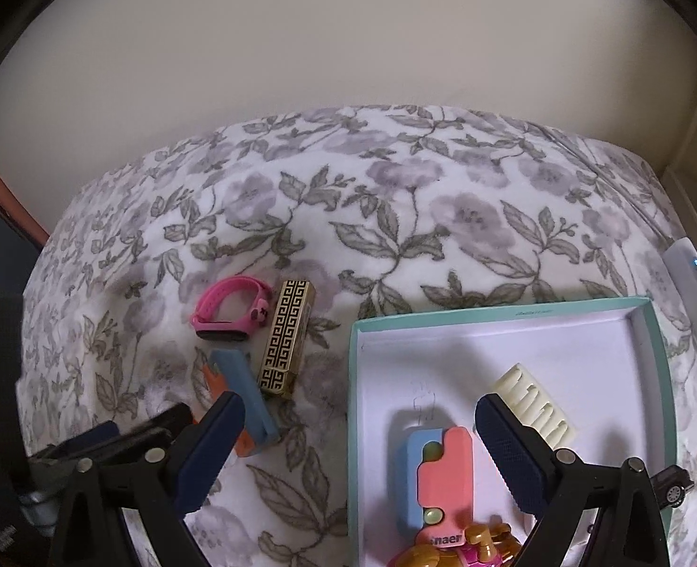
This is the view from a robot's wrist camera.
Operator: Find the distance between point (335, 279) and the camera. Measure in inches.
Robot: 8.3 in
Operator: I wonder if point (475, 116) is further away from the camera than point (360, 440).
Robot: yes
Operator: How far off is point (244, 188) from whoever took this picture (inches)?
Robot: 11.1 in
Operator: What depth does the camera see point (323, 487) at (inches)?
Robot: 5.6 in
Operator: Can you tell how far point (421, 270) is from the camera (inches)?
Robot: 8.0 in
